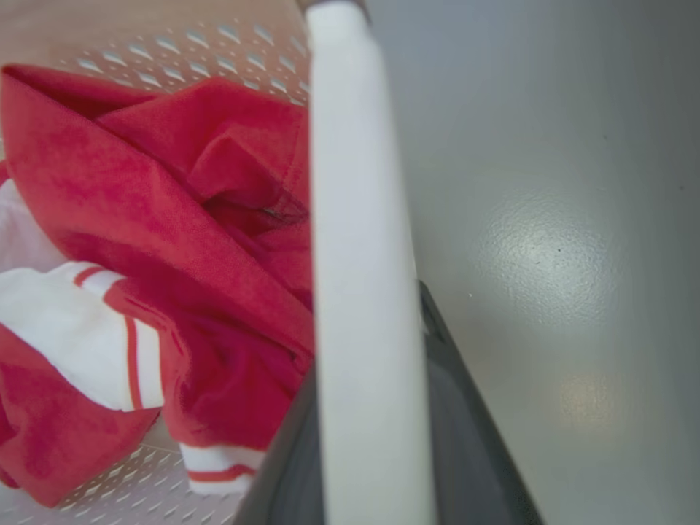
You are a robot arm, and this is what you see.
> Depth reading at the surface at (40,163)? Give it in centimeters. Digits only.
13.4
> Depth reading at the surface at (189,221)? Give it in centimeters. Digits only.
13.4
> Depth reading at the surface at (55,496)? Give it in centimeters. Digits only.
18.0
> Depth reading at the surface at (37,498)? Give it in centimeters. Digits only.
17.7
